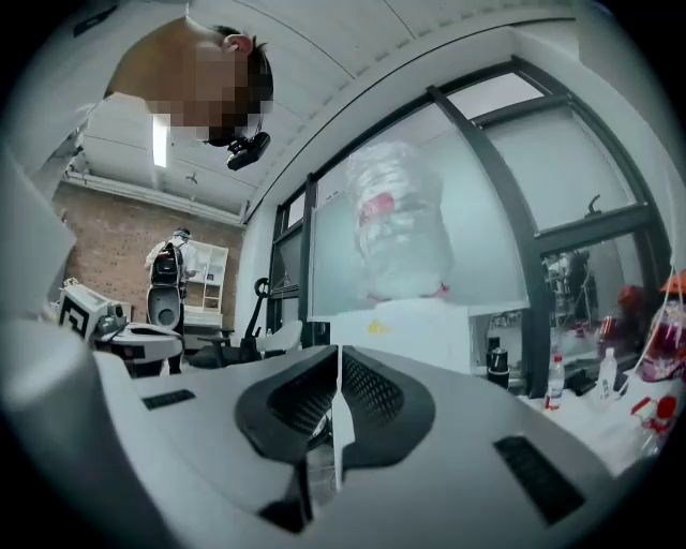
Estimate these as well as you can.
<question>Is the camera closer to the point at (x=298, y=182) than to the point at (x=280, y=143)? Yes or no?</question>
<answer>no</answer>
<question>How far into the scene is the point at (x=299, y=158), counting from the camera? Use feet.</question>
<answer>5.7 feet</answer>
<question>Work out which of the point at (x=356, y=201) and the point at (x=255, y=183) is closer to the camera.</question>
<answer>the point at (x=356, y=201)</answer>
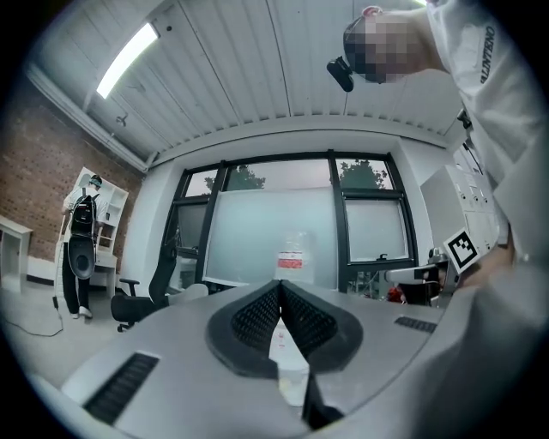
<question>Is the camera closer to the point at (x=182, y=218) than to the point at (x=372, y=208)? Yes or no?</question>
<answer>no</answer>
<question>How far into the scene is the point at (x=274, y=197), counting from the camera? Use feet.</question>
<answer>5.4 feet</answer>
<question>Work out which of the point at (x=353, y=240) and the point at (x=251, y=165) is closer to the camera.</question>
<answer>the point at (x=353, y=240)</answer>
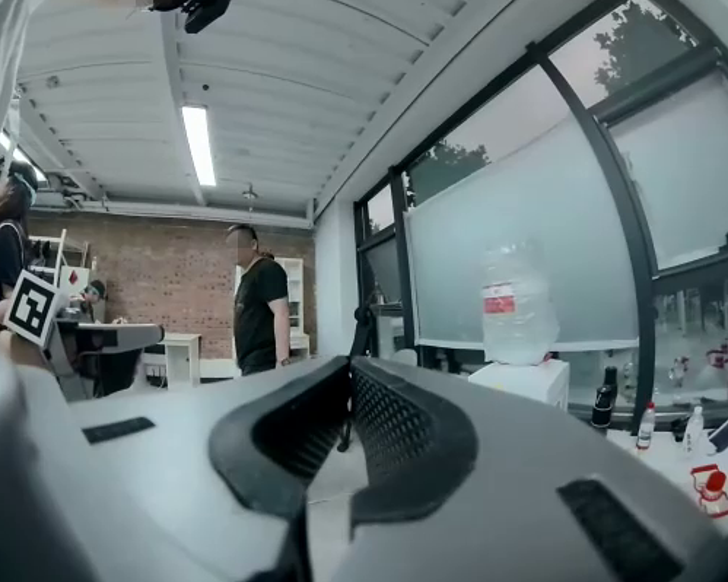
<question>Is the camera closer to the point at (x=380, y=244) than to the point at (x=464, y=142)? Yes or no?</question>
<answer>no</answer>
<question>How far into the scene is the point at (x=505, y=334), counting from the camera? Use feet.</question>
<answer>2.3 feet</answer>
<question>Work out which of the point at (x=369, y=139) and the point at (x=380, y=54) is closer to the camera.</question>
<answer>the point at (x=380, y=54)</answer>
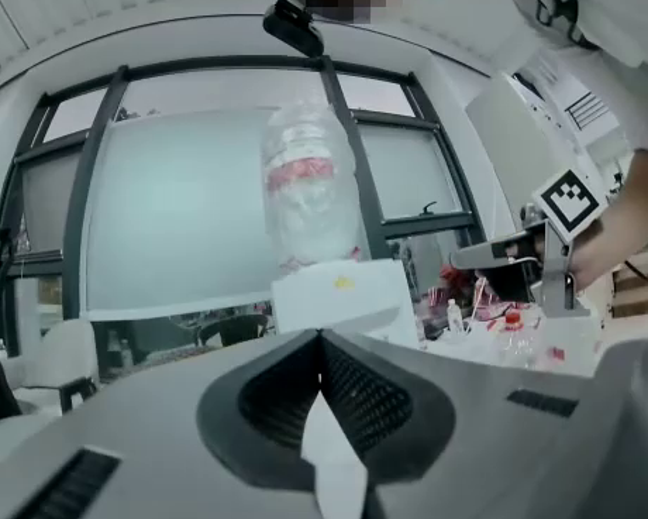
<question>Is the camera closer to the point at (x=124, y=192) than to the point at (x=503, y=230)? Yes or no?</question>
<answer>yes</answer>
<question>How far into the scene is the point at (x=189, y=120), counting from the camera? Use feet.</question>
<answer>3.4 feet</answer>
